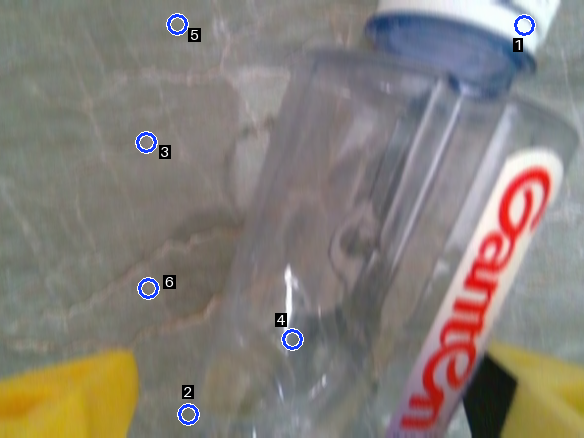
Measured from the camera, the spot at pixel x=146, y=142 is 11.2cm away.
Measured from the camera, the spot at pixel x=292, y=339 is 9.6cm away.
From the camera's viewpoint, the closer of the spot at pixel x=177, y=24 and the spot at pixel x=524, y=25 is the spot at pixel x=524, y=25.
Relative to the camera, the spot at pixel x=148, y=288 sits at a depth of 12.1cm.
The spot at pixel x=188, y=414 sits 13.0cm from the camera.
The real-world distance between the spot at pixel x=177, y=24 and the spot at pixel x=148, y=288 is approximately 7.8cm.
